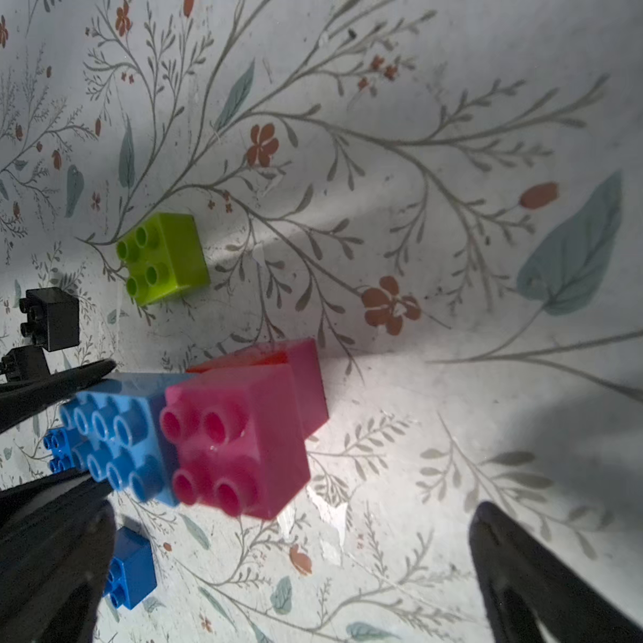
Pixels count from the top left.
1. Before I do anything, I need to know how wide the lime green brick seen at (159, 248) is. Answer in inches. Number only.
1.4
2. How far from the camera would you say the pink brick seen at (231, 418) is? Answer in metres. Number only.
0.089
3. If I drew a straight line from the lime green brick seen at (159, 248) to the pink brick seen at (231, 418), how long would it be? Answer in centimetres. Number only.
9.3
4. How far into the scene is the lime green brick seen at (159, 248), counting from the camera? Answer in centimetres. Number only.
15.5
